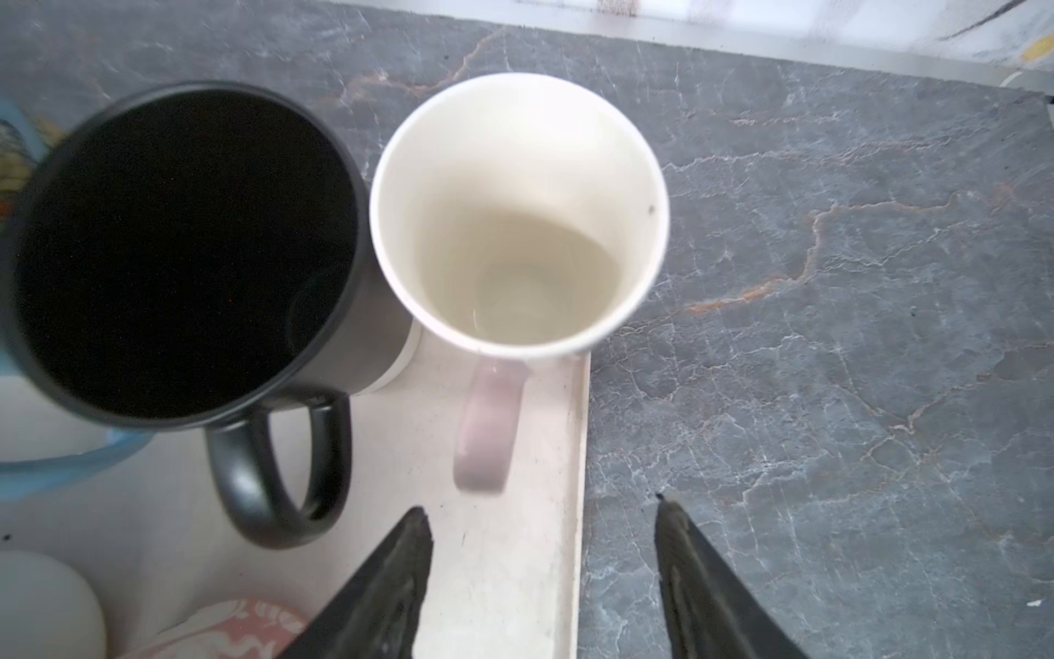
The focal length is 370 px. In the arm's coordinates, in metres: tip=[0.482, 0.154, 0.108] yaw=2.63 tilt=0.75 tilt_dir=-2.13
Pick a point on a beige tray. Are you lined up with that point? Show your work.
Beige tray: pixel (513, 542)
Spot straight below the gripper: (529, 483)
Offset right in the image ≈ -0.007 m
Offset up in the image ≈ -0.024 m
Image right, in the arm's axes = (cos(yaw), sin(yaw)) = (cos(2.63), sin(2.63)) = (-0.872, 0.490)
Image up, in the arm's axes = (-sin(yaw), cos(yaw)) = (-0.490, -0.872)
Move = offset right × image right + offset up × image up = -0.007 × (-0.872, 0.490) + (-0.024) × (-0.490, -0.872) = (0.018, 0.017) m
Goal = tip + move = (0.482, 0.154) + (0.018, 0.017) = (0.500, 0.171) m
Distance to move = √(0.018² + 0.017²) = 0.025 m
Lined up (within 0.02 m)? 0.025 ≥ 0.02, so no
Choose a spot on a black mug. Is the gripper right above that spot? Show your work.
Black mug: pixel (184, 251)
Spot straight below the gripper: (529, 483)
Offset right in the image ≈ -0.118 m
Offset up in the image ≈ 0.078 m
Image right, in the arm's axes = (cos(yaw), sin(yaw)) = (cos(2.63), sin(2.63)) = (-0.872, 0.490)
Image up, in the arm's axes = (-sin(yaw), cos(yaw)) = (-0.490, -0.872)
Move = offset right × image right + offset up × image up = -0.118 × (-0.872, 0.490) + 0.078 × (-0.490, -0.872) = (0.065, -0.126) m
Goal = tip + move = (0.482, 0.154) + (0.065, -0.126) = (0.547, 0.028) m
Distance to move = √(0.065² + (-0.126)²) = 0.142 m
Lined up (within 0.02 m)? 0.142 ≥ 0.02, so no
